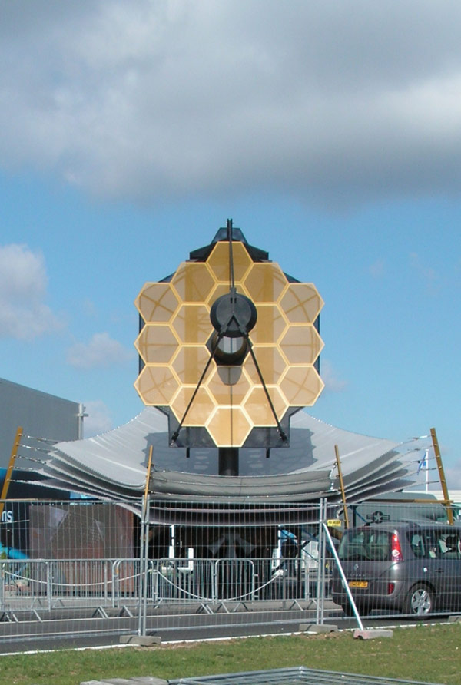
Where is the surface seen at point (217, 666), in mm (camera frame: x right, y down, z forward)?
(-148, 3575, 11281)

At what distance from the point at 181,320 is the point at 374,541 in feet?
42.6

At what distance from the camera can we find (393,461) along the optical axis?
30.2m

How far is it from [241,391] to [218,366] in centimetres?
101

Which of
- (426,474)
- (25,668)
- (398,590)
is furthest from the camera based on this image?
(426,474)

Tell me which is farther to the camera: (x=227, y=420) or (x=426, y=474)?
(x=426, y=474)

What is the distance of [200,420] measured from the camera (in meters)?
29.8

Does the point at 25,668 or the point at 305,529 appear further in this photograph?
the point at 305,529

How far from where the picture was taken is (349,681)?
845cm

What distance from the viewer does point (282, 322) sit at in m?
30.2

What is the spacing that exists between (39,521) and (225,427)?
6.90 m

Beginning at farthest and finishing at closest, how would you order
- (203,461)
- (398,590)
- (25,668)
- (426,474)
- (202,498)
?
(426,474) → (203,461) → (202,498) → (398,590) → (25,668)

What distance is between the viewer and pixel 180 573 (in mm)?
20906

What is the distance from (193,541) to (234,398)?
7.19m

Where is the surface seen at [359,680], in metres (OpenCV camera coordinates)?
(1.07, 2.80, 8.50)

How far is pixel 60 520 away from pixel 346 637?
36.4ft

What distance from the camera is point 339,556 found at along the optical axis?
19.2 metres

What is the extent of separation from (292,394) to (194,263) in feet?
15.8

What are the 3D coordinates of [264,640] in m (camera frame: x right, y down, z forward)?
(0.47, 4.06, 13.98)

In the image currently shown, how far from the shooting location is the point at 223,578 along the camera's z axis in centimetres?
2073

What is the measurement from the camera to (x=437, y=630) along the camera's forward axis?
15094 mm

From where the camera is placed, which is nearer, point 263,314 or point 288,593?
point 288,593

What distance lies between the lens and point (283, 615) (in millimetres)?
19188
